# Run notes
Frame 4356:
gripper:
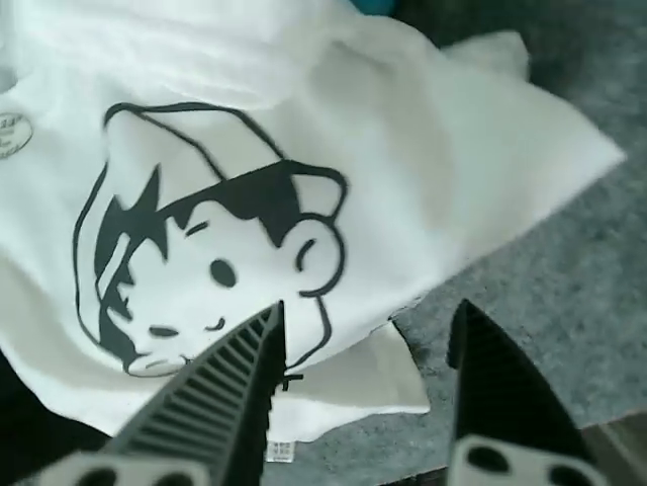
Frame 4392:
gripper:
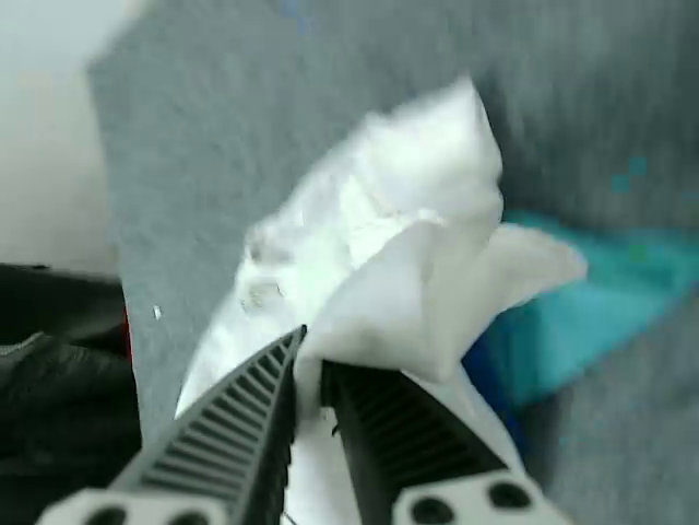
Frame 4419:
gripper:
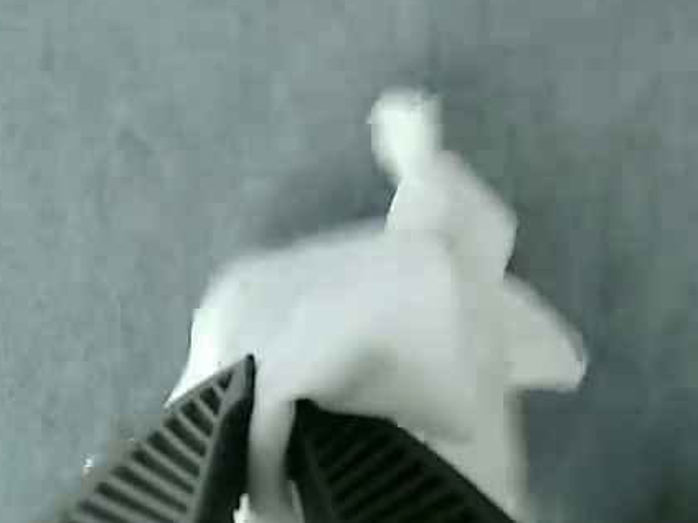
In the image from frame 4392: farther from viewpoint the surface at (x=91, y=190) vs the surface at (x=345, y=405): The surface at (x=91, y=190)
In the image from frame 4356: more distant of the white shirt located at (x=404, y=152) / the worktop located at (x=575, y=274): The worktop
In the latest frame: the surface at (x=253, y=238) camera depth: 349 mm
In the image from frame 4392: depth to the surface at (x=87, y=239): 877 mm
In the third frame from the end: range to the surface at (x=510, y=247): 195 mm
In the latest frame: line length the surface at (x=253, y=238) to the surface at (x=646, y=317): 172 mm
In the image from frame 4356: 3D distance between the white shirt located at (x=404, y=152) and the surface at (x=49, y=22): 141 mm
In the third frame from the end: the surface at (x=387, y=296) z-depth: 145 mm
